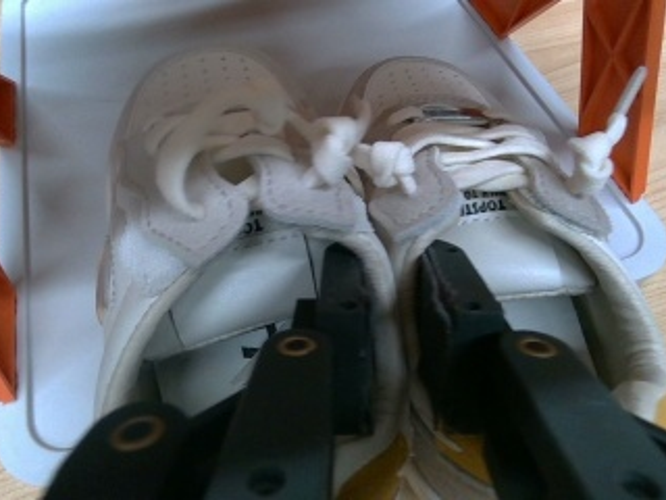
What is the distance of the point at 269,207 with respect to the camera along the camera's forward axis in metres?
0.091

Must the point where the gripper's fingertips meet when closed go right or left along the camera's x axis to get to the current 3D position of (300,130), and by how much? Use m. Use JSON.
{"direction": "left", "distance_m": 0.020}

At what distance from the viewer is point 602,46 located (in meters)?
0.171

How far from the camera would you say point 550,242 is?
10.6 centimetres

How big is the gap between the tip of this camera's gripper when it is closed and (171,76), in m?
0.088

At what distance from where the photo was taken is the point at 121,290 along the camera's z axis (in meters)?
0.090

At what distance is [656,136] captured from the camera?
210 millimetres

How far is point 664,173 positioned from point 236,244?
201mm

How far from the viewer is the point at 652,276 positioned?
0.174 metres

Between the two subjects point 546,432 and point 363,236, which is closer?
point 546,432

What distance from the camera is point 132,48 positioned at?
22.6 cm

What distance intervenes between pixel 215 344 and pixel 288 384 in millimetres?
41

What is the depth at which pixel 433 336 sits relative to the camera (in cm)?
8.2

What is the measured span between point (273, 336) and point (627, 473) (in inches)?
1.99

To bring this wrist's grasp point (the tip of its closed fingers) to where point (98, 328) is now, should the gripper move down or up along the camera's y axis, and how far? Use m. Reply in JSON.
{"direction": "down", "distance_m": 0.019}

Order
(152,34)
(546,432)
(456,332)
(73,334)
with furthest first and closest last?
(152,34) → (73,334) → (456,332) → (546,432)

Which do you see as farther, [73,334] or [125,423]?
[73,334]

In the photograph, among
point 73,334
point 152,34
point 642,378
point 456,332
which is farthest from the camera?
point 152,34

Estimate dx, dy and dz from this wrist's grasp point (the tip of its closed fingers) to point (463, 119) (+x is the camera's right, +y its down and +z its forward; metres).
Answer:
(0.020, -0.040, 0.000)

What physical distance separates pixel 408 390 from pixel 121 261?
6.3cm

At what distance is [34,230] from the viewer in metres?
0.173

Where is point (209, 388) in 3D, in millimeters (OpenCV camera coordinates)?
(-27, 30, 100)

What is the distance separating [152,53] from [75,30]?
0.046 m

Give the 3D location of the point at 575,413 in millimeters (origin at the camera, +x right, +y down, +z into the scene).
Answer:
(31, 21, 56)

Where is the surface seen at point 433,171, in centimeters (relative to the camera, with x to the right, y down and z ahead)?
(2.2, -1.7, 9.8)

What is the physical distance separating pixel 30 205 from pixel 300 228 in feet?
0.456

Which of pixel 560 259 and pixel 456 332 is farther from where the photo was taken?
pixel 560 259
